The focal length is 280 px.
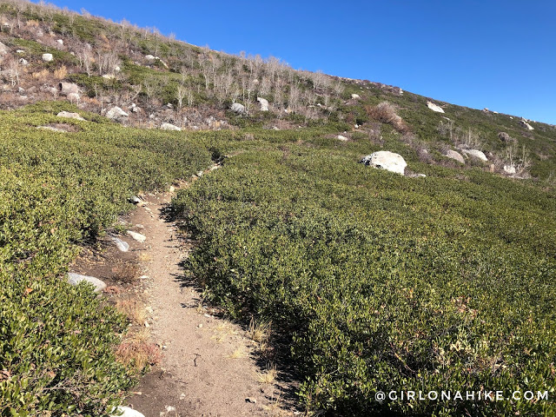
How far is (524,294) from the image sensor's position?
8.07m

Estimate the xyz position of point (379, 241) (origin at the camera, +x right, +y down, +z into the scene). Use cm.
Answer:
(367, 121, 1027)

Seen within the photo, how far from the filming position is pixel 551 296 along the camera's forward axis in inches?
324

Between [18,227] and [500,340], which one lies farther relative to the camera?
[18,227]

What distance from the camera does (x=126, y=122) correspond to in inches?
1344

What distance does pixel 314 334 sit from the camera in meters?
5.76

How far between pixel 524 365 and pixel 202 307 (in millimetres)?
6867

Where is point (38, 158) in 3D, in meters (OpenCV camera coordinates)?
(-10.21, -2.13, 12.09)

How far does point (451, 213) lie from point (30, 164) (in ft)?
67.0

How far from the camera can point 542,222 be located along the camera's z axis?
1634cm

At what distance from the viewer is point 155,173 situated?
652 inches

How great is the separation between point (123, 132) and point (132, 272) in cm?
1927

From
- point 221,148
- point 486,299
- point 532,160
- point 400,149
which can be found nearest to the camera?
point 486,299

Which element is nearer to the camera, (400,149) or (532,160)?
(400,149)

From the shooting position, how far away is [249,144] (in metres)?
29.7

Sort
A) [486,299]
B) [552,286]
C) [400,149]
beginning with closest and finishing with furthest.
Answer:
[486,299], [552,286], [400,149]

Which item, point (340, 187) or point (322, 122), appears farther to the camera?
point (322, 122)

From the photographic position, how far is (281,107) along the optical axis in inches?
2088

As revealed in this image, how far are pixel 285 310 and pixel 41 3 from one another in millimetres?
90896

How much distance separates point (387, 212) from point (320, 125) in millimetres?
35607

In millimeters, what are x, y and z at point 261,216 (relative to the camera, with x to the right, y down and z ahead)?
(-693, 338, 11602)

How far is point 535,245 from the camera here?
13.0 m

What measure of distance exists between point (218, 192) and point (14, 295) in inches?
388
